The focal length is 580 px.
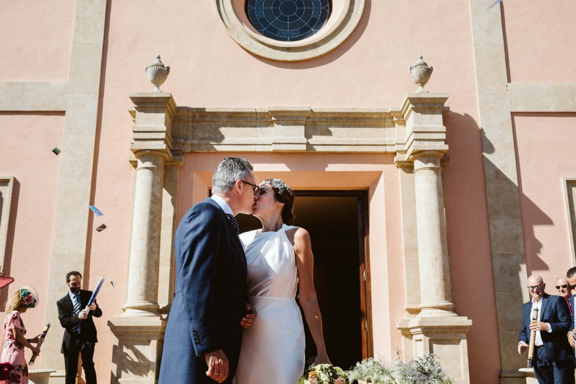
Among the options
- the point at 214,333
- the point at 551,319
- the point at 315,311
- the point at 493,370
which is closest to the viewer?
the point at 214,333

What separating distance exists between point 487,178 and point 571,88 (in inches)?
86.9

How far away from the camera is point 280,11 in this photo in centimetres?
1059

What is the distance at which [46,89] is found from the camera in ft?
31.8

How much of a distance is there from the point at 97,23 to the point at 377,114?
500 centimetres

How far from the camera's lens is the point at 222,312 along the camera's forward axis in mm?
3271

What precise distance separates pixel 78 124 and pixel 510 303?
7.38m

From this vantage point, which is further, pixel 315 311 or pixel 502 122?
pixel 502 122

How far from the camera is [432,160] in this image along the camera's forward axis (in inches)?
349

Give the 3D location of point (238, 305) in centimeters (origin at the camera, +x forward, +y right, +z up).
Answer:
(341, -29, -67)

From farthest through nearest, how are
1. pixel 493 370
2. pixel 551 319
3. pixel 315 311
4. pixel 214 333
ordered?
pixel 493 370 → pixel 551 319 → pixel 315 311 → pixel 214 333

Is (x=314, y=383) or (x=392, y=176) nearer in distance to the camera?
(x=314, y=383)

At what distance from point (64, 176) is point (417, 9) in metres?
6.56

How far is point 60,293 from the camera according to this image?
8.76 meters

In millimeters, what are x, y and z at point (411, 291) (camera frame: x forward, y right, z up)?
(8833, 1869, -1514)

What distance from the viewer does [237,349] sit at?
11.1 feet

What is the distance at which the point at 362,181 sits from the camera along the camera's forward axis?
9.64m

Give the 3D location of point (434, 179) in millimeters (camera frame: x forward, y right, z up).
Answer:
(8808, 2222, 188)

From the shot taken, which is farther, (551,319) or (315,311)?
(551,319)

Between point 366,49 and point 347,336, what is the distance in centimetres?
870

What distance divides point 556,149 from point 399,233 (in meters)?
2.98

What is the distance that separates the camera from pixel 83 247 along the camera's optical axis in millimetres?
8958

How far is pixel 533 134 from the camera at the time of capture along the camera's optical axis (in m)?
9.56
